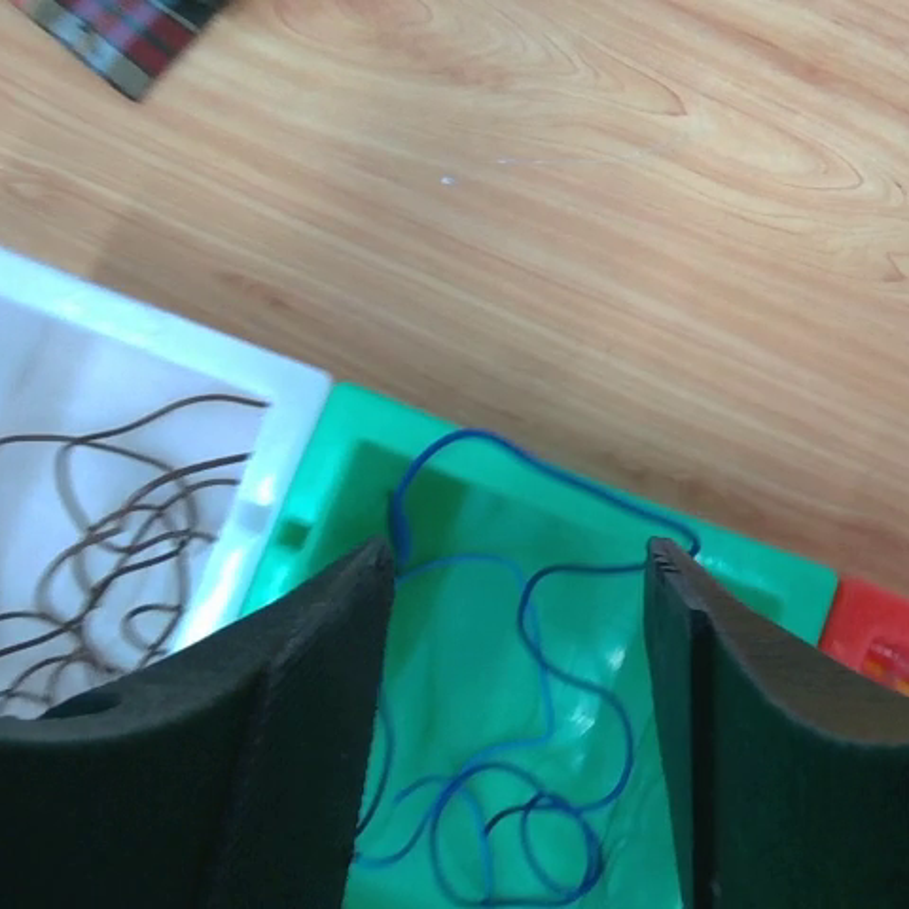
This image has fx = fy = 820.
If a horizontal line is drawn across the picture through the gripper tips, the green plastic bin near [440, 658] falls below it.
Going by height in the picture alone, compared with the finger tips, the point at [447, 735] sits lower.
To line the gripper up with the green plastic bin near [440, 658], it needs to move 1.1 inches left.
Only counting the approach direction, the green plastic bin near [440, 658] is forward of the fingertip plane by 1.3 inches.
